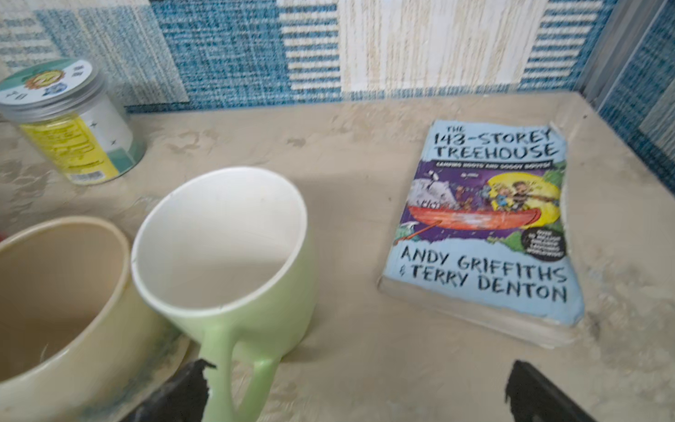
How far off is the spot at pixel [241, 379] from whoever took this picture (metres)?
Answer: 0.211 metres
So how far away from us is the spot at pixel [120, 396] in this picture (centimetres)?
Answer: 16.4 centimetres
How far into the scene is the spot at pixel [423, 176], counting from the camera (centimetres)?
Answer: 28.4 centimetres
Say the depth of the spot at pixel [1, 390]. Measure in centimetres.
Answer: 13.6 centimetres
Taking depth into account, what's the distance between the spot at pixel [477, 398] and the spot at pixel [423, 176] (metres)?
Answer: 0.169 metres
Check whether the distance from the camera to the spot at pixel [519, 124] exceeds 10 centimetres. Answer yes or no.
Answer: yes
